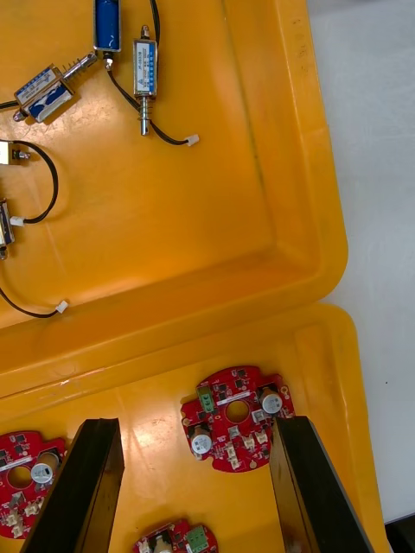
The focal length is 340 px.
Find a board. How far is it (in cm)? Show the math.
Position in the image: (234, 418)
Edge pixels: (212, 457), (260, 370)
Size in the image = √((260 - 212)² + (457 - 370)²) = 99 px
Real size ≈ 8.3 cm
Distance = focal length · real size / size in the image = 340 · 8.3 / 99 = 28.5 cm
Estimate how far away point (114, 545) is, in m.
0.303
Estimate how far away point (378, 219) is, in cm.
25.9
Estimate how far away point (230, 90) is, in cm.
22.3
